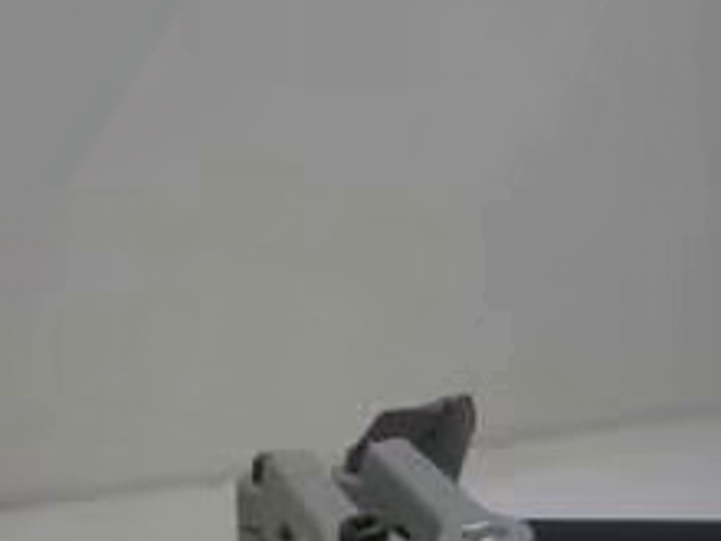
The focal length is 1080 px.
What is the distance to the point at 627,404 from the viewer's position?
712mm

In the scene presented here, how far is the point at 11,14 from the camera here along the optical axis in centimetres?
70.8

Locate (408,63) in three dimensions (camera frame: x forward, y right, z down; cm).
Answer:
(68.6, 3.0, -13.0)

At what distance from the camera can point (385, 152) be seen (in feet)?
2.284

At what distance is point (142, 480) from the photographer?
740mm

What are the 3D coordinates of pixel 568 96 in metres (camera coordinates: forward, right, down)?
(0.683, 0.133, -0.112)

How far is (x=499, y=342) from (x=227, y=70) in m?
0.243

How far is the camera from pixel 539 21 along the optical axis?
0.676m

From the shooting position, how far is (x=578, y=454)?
0.668 metres

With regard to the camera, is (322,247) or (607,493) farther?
(322,247)

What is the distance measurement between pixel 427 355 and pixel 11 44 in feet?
1.042

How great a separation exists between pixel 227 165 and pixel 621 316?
269mm

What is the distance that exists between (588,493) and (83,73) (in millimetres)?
396

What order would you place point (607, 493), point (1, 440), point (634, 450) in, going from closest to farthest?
point (607, 493)
point (634, 450)
point (1, 440)

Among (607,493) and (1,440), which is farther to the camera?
(1,440)

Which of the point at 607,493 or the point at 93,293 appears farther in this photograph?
the point at 93,293

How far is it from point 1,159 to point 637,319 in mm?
409

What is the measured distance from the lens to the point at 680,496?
0.565m

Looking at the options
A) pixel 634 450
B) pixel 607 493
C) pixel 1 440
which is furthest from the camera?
pixel 1 440

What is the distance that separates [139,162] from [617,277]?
0.309m

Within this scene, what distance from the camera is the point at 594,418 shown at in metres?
0.713

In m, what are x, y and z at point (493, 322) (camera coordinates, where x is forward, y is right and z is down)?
(0.710, 0.087, 0.035)

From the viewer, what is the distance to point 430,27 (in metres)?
0.681
